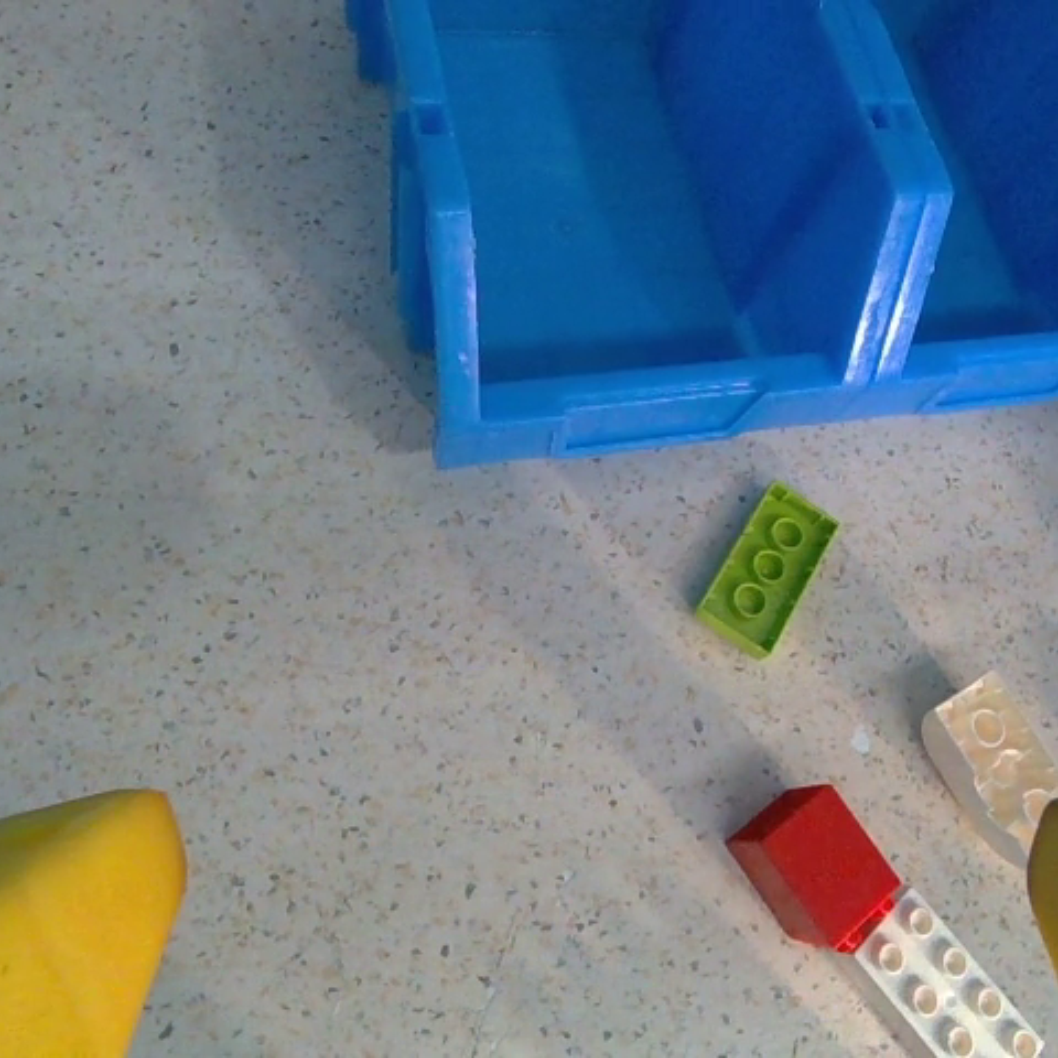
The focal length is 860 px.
Any idea how wide the green lego at (759, 585) is? No need to be exact. 31 mm
